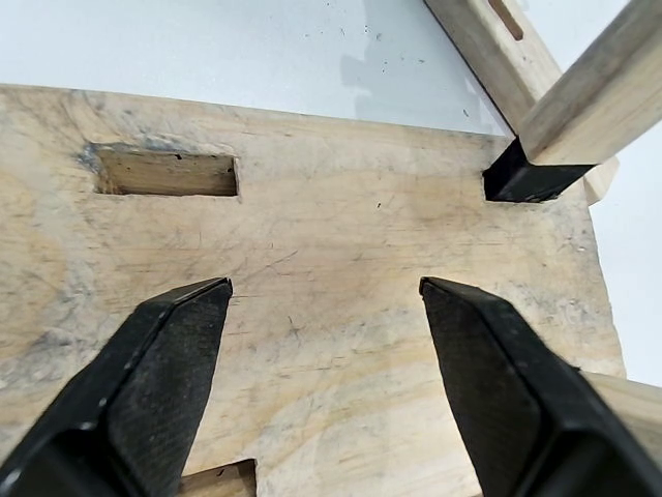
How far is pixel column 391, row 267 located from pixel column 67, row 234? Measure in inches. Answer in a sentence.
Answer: They're about 4.1 inches apart.
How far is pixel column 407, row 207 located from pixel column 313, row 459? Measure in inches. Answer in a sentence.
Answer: They're about 3.8 inches apart.
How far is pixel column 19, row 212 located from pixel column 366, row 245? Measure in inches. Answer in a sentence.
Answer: They're about 4.1 inches apart.
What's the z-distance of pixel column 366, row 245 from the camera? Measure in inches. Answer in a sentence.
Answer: I'd say 4.6 inches.
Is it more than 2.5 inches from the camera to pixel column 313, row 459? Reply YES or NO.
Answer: YES
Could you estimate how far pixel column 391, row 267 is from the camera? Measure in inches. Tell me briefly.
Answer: Close to 4.7 inches.
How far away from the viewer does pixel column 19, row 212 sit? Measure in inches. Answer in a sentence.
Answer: Its depth is about 3.4 inches.
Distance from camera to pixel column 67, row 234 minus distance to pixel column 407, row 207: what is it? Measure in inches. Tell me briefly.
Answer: Around -1.4 inches, I think.
